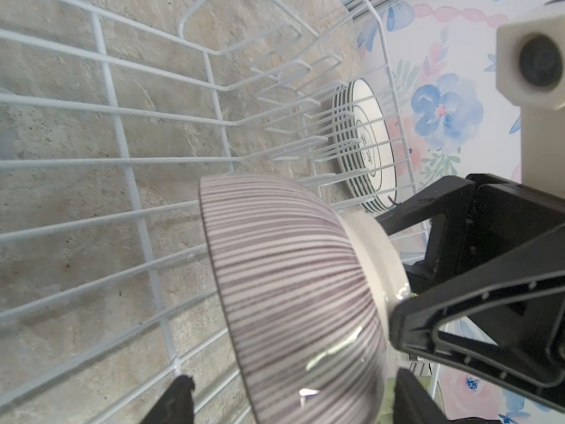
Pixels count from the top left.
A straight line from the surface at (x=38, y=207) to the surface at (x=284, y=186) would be 12.2 centimeters long.
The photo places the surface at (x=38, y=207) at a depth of 15.3 centimeters.
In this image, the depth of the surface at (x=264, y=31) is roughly 36.8 centimeters.
